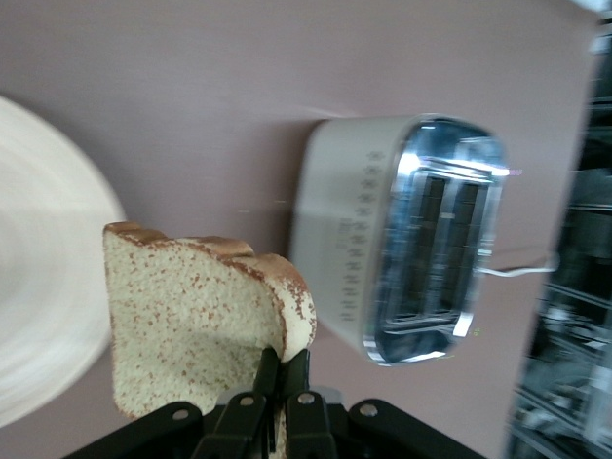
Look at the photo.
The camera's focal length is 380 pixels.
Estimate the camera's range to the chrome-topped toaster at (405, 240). The chrome-topped toaster at (405, 240) is at a depth of 34.0 cm.
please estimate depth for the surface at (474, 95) The estimated depth of the surface at (474, 95) from the camera is 60.1 cm.
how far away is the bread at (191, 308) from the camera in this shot Relative to the camera, the bread at (191, 308) sits at a depth of 17.0 cm.
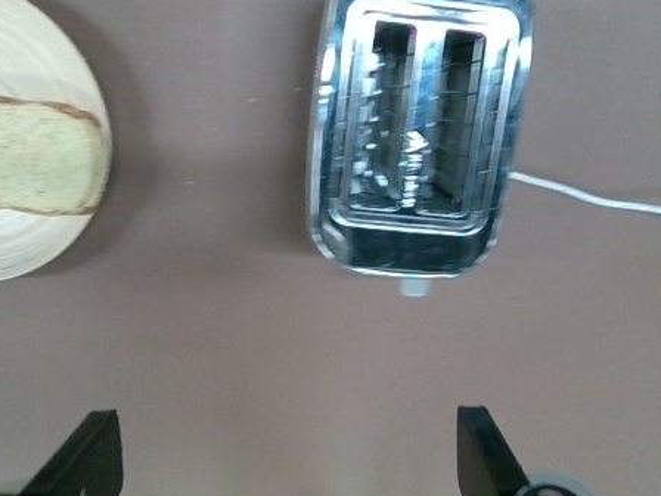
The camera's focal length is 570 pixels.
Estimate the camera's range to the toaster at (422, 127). The toaster at (422, 127) is at a depth of 42.2 cm.
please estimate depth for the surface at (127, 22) The estimated depth of the surface at (127, 22) from the camera is 55.8 cm.
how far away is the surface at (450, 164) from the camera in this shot Relative to the camera, the surface at (450, 164) sits at a depth of 48.3 cm.
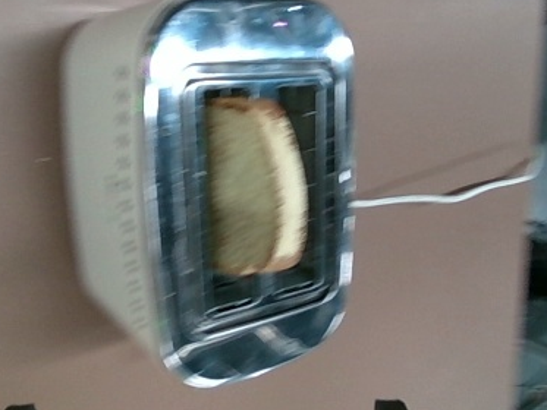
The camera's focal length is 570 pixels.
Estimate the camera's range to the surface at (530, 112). The surface at (530, 112) is at a depth of 81.6 cm.
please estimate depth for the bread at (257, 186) The estimated depth of the bread at (257, 186) from the camera is 32.1 cm.
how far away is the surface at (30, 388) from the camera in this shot Relative to the camera, the surface at (30, 388) sits at a depth of 47.2 cm.
